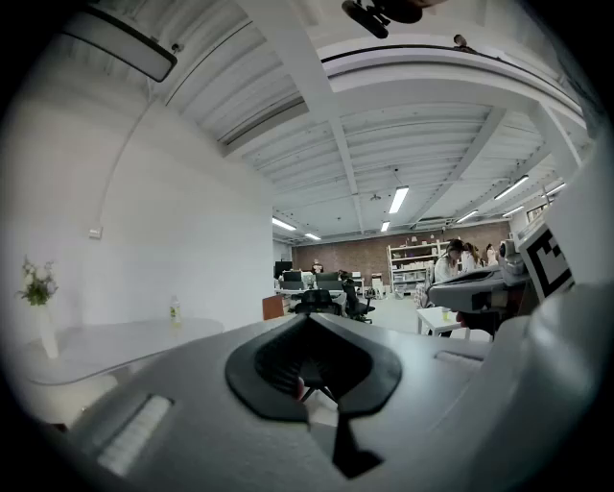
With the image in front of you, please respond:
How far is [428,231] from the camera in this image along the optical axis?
4.382 m

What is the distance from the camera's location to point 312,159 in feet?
6.438

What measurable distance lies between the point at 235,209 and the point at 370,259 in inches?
181.83

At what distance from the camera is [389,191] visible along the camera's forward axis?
9.192ft

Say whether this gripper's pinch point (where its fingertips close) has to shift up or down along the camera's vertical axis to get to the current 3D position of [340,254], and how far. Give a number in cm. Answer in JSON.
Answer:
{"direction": "down", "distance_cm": 29.5}

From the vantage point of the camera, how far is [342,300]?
9.216 ft

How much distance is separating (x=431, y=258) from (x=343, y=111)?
5671 mm

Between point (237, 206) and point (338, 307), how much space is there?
1713 mm

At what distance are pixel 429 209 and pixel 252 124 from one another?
4749 millimetres

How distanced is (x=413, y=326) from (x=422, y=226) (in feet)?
11.839

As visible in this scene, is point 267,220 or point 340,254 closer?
point 267,220

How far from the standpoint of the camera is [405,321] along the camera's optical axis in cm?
267.5

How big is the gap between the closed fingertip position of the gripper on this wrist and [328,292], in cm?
161.9

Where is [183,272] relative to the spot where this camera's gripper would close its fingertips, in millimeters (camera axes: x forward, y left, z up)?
(867, 1034, -178)

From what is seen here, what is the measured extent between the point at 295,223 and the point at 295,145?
2.854 meters

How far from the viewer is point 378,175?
2312 mm

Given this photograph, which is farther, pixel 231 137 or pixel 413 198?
pixel 413 198

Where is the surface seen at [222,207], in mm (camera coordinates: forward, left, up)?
(1416, 925, 408)

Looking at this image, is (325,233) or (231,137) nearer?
(231,137)

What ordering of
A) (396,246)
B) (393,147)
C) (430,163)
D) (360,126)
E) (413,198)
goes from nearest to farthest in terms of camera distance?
(360,126), (393,147), (430,163), (413,198), (396,246)

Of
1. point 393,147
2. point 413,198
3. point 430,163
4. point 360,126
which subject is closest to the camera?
point 360,126

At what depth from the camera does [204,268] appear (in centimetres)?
116.8

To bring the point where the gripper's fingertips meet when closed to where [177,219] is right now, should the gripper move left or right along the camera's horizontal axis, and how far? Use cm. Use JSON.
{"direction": "left", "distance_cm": 109.3}

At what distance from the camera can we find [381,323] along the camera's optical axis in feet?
9.269

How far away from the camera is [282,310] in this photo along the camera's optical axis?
6.998 feet

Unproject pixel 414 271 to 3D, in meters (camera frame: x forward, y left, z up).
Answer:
(4.481, -3.880, -0.971)

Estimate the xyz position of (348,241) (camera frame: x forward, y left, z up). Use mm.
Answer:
(5126, -1500, 106)
